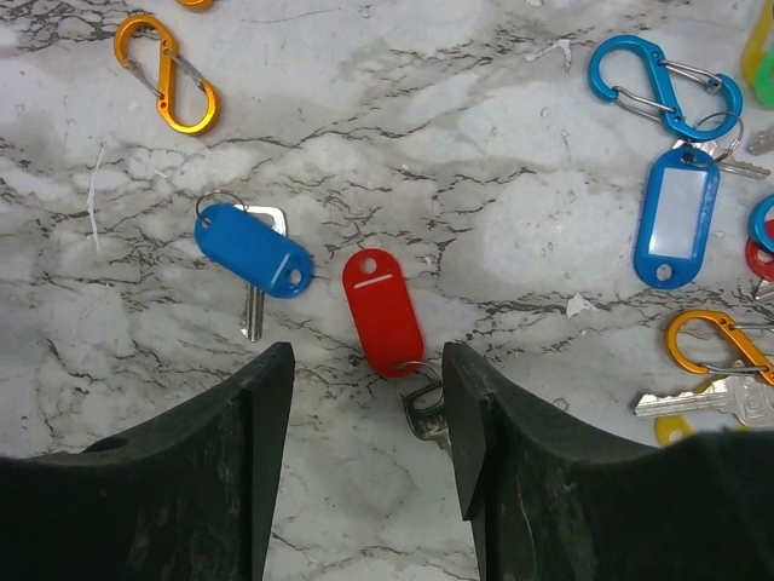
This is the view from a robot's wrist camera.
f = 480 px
Query: Looking at the picture, what's the actual width of the red key, in centimeters? Format: JSON
Result: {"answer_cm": 2.2}
Query: What's the camera's distance to the red key, in centimeters? Format: JSON
Result: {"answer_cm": 17.6}
